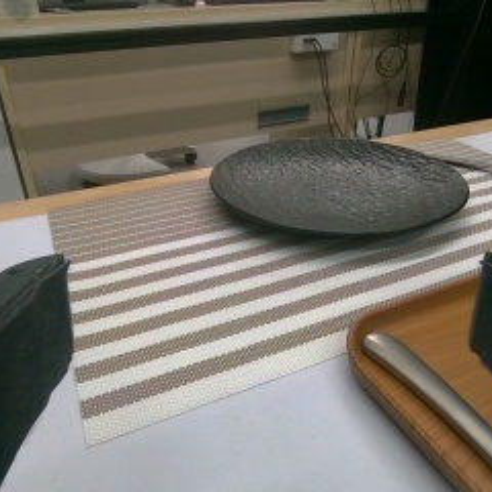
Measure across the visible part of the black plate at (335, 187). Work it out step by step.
Physical size ≈ 19.9 cm
Edges: (212, 187), (468, 187)
Apparent size = 468 - 212 = 256 px
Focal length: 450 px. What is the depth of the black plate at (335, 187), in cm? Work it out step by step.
Distance from the camera = focal length · physical size / apparent size = 450 · 19.9 / 256 = 35.0 cm
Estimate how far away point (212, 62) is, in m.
1.394
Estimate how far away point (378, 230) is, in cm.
29.2
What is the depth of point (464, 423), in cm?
17.5
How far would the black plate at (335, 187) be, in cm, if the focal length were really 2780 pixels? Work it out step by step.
Distance from the camera = focal length · physical size / apparent size = 2780 · 19.9 / 256 = 216.1 cm
